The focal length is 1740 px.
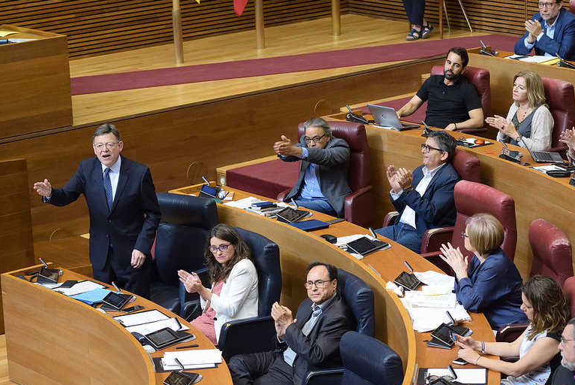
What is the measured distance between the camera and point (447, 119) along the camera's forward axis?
38.5 ft

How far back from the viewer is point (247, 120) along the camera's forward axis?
43.7ft

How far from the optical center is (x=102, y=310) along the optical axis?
25.4ft

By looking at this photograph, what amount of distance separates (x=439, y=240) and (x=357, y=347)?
301 centimetres

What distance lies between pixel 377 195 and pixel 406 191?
1946mm

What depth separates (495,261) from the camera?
7200 millimetres

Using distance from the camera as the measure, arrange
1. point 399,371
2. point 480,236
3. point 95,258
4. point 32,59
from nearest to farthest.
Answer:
point 399,371
point 480,236
point 95,258
point 32,59

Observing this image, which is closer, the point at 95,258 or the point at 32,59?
the point at 95,258

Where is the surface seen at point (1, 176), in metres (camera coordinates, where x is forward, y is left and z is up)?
(10.86, 1.79, 0.10)

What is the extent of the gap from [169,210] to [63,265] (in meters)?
1.46

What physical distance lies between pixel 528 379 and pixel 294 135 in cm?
756

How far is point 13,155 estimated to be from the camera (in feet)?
36.4

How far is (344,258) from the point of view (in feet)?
27.1

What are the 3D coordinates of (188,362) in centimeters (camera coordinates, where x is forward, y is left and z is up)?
(670, 38, -65)

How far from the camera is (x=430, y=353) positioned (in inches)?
252

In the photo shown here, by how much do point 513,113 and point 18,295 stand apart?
150 inches

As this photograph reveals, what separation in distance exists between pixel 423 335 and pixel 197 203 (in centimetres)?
300

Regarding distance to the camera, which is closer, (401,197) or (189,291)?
(189,291)

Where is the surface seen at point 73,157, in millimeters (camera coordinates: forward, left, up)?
(11655, 1430, 234)

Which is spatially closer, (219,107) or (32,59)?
(32,59)

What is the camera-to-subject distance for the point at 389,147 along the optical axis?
36.3 feet

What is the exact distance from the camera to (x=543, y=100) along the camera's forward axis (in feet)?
34.9

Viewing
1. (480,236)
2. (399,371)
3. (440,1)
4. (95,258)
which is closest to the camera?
(399,371)
